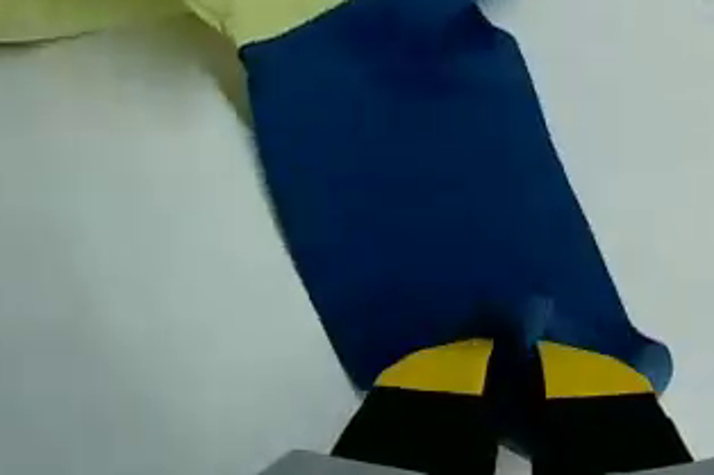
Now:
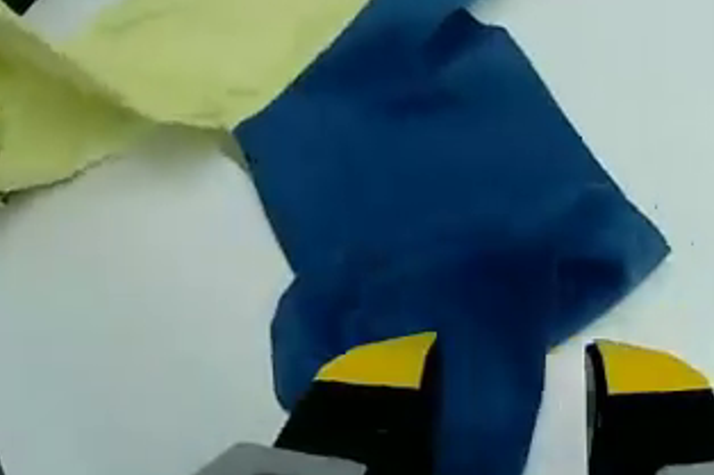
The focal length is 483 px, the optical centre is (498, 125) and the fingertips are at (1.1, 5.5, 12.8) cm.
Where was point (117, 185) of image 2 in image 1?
[85, 66]
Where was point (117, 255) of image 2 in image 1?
[72, 145]
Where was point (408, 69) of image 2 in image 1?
[417, 45]
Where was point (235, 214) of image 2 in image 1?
[214, 138]
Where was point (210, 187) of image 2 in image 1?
[189, 101]
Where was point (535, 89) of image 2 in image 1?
[532, 108]
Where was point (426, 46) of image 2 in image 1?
[438, 29]
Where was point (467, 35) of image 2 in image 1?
[476, 31]
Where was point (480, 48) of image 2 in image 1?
[488, 49]
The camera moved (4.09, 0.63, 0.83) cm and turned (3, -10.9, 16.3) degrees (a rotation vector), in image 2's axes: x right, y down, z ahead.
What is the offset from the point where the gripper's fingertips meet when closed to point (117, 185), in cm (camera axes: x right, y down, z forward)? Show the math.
Same point in image 1: (85, 66)
Lens distortion: large, but it mostly cancels out here
Without the rotation = (85, 66) rotated by (-3, 10.9, -16.3) degrees = (225, 188)
Shift in x = 225 - 117 = 108 px
Pixels from centre = 225 - 498 = -273 px
Depth = (focal length * move right - pixels from centre * move ahead) / shift = (483 * 4.09 - (-273) * 0.83) / 108 = (1975.47 - (-226.59)) / 108 = 2202.06 / 108 = 20.4 cm
Right of the camera ~ -21.2 cm
Down from the camera ~ 3.3 cm
From the fingertips = (right, down, depth) - fingertips = (-21.2, 3.3, 20.4) - (1.1, 5.5, 12.8) = (-22.3, -2.2, 7.6) cm
Between the fingers? no
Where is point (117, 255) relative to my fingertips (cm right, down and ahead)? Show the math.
Same point in image 1: (72, 145)
Lens distortion: too large to triangulate
Depth by eye ~ 16.8 cm
Right of the camera ~ -18.0 cm
Down from the camera ~ 6.2 cm
From the fingertips = (right, down, depth) - fingertips = (-18.0, 6.2, 16.8) - (1.1, 5.5, 12.8) = (-19.1, 0.7, 4.0) cm
Between the fingers? no
